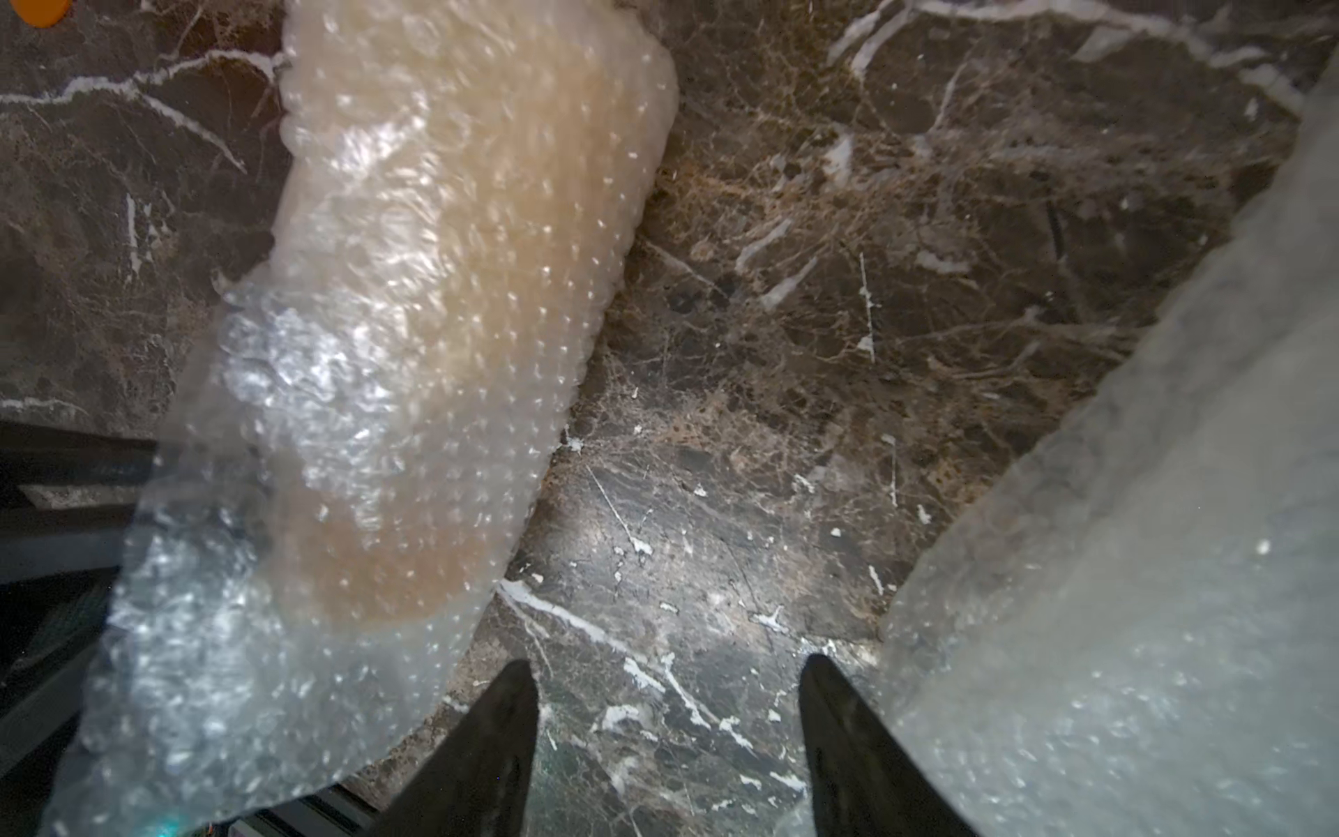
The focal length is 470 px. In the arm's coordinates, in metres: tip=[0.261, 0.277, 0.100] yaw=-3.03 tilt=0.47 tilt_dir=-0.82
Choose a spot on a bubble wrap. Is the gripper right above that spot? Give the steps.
Bubble wrap: at (379, 388)
Spot straight below the gripper: (737, 535)
Offset right in the picture ≈ -0.077 m
Offset up in the picture ≈ 0.055 m
Picture right, in the arm's axes = (cos(yaw), sin(yaw)) = (cos(-3.03), sin(-3.03)) = (-0.994, -0.111)
Picture up, in the arm's axes = (-sin(yaw), cos(yaw)) = (0.111, -0.994)
Move = offset right × picture right + offset up × picture up = -0.077 × (-0.994, -0.111) + 0.055 × (0.111, -0.994) = (0.083, -0.046) m
Target = tip + move = (0.261, 0.277) + (0.083, -0.046) = (0.344, 0.231) m
Distance to move = √(0.083² + (-0.046)²) = 0.095 m
Lined up (within 0.02 m)? 0.095 ≥ 0.02, so no
